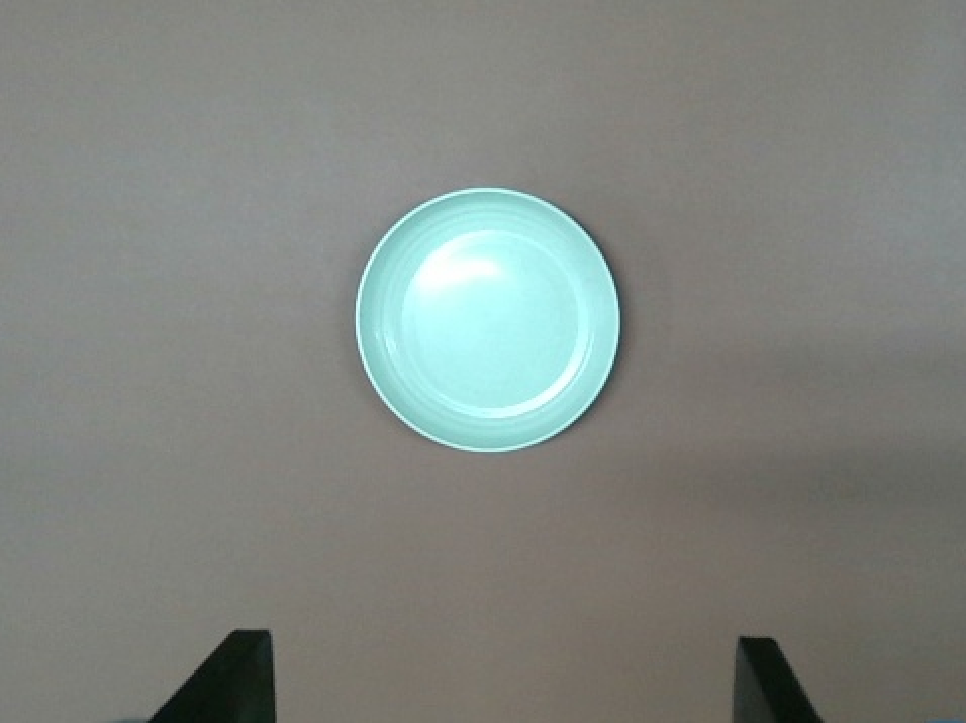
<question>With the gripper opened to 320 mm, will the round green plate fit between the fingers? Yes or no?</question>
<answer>yes</answer>
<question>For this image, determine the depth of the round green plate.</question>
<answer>610 mm</answer>
